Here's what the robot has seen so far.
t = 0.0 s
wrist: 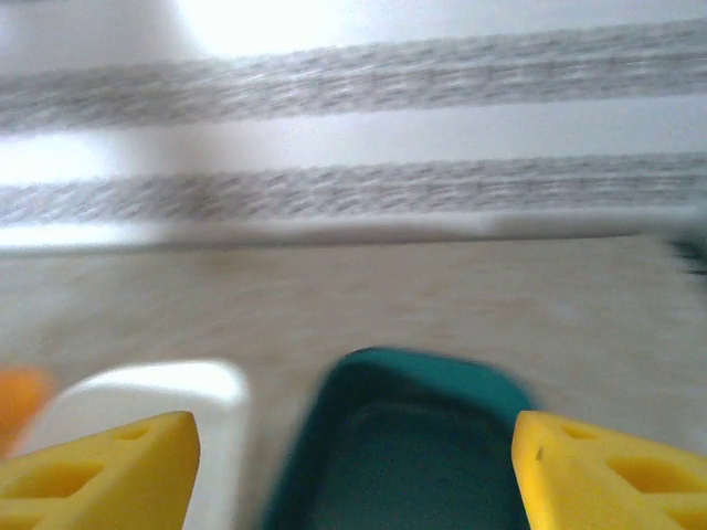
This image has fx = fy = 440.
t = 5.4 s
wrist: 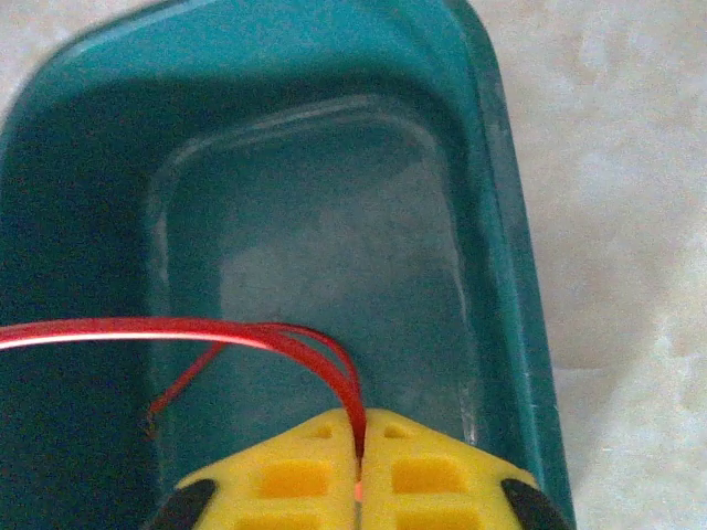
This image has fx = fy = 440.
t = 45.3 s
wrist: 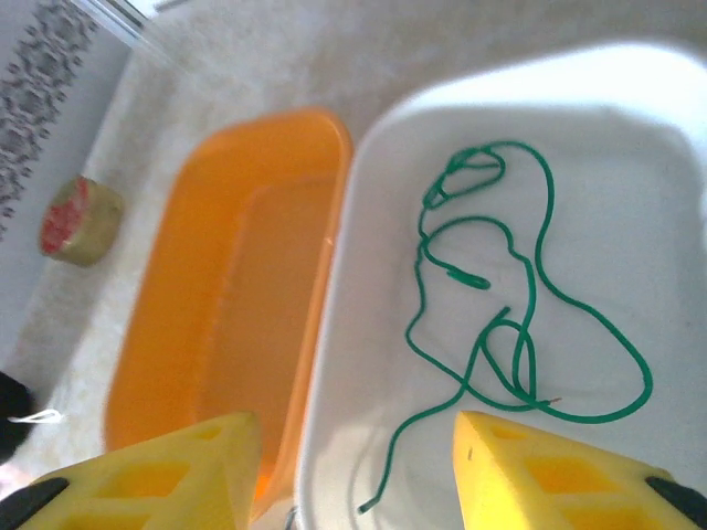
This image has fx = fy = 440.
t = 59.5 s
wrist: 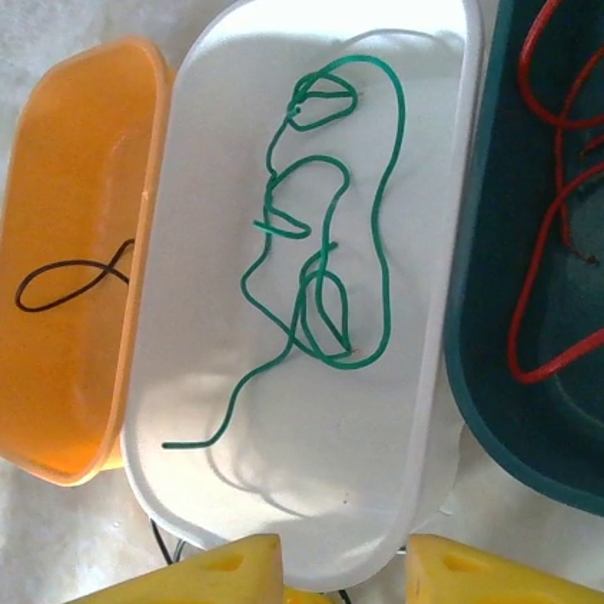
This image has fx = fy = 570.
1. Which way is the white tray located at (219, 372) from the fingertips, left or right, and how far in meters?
Left: 0.067 metres
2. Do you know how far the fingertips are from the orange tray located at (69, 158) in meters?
0.397 metres
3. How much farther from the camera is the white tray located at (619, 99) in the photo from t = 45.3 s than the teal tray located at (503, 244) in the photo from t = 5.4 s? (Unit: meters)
0.091 metres
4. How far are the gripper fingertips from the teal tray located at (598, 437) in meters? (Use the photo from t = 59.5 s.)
0.149 metres
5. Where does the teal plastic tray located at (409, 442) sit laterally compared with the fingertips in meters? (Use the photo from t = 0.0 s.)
Right: 0.045 metres
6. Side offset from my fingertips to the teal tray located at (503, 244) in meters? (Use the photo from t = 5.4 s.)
Right: 0.033 metres
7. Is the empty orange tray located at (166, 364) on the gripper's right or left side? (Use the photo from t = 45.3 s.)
Left
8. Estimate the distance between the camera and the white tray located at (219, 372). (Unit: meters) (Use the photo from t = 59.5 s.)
0.315 metres
